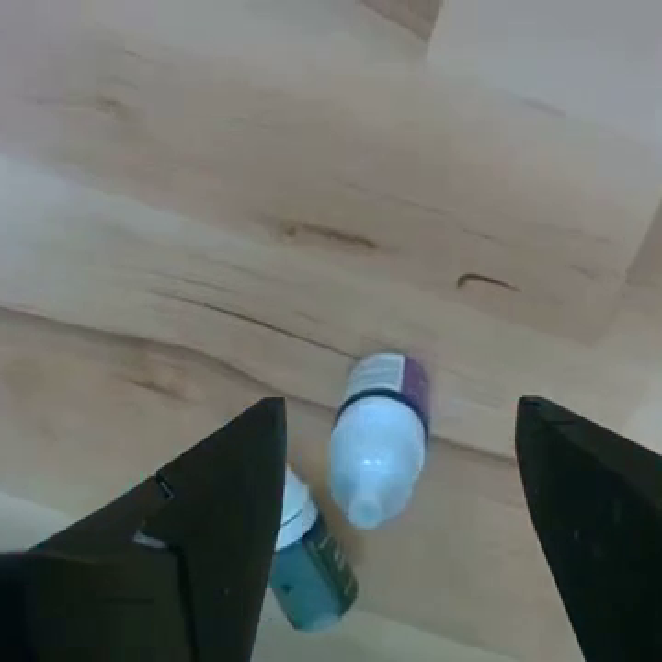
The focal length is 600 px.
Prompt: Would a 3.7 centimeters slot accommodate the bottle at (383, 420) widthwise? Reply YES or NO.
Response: YES

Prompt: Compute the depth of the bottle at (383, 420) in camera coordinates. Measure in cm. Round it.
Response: That's 11 centimeters.

